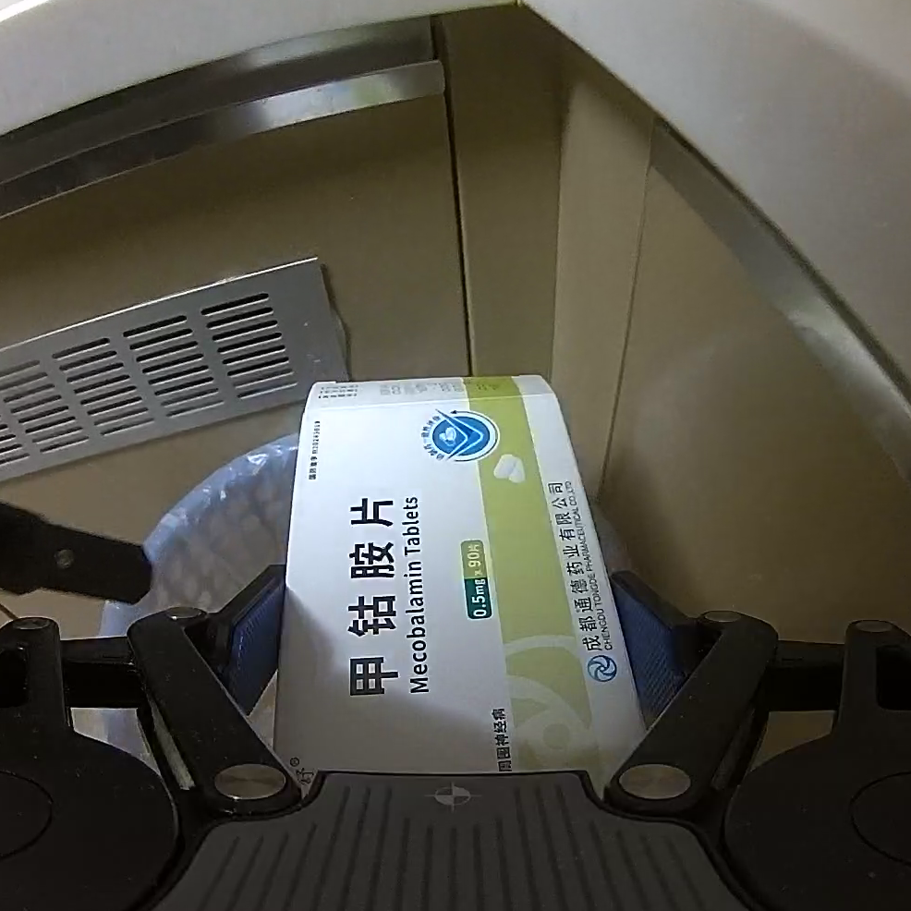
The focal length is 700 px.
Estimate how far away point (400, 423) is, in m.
0.165
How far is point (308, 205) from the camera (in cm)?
25.7
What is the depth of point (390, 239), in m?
0.279
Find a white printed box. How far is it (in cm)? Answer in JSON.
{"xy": [450, 617], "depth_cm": 12.5}
